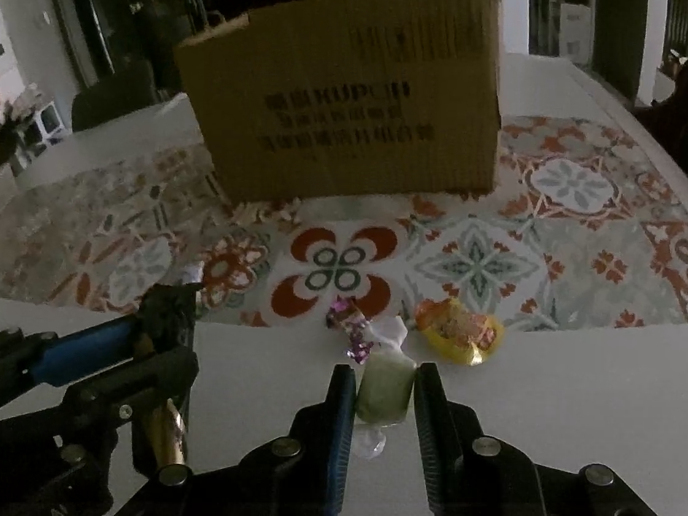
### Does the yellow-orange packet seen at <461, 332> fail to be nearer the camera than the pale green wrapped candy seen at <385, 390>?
yes

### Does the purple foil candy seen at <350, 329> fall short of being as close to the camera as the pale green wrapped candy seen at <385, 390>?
yes

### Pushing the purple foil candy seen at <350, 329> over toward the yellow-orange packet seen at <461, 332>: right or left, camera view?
right

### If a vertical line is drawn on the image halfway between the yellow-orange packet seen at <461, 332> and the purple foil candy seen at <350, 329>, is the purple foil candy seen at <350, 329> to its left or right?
left

